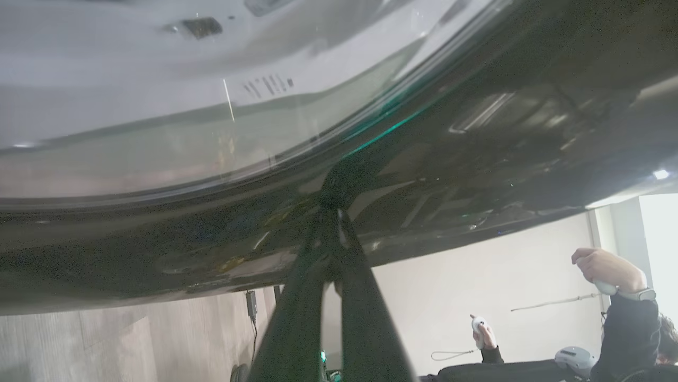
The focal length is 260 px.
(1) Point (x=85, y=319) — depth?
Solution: 56.1 cm.
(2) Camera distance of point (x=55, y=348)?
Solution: 48.1 cm.
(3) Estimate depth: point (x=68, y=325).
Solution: 51.7 cm.
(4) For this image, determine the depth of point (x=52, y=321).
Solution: 48.3 cm.
